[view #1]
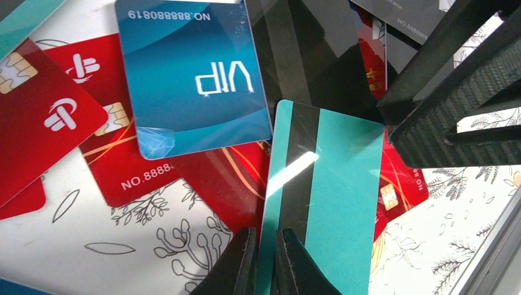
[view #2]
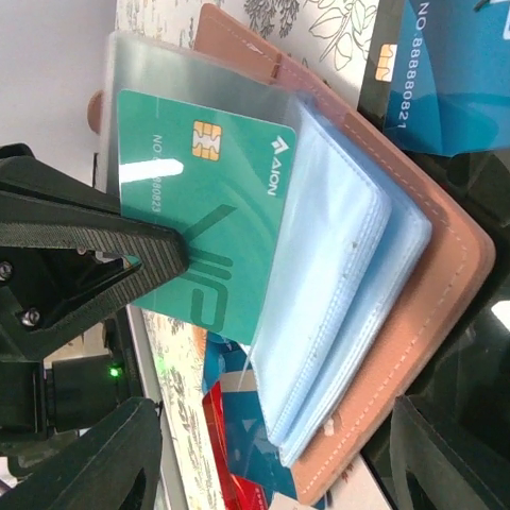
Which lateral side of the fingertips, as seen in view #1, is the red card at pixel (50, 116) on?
left

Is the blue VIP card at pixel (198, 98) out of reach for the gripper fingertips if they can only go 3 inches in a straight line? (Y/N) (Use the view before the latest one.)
N

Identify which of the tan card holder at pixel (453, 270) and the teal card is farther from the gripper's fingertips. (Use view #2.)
teal card

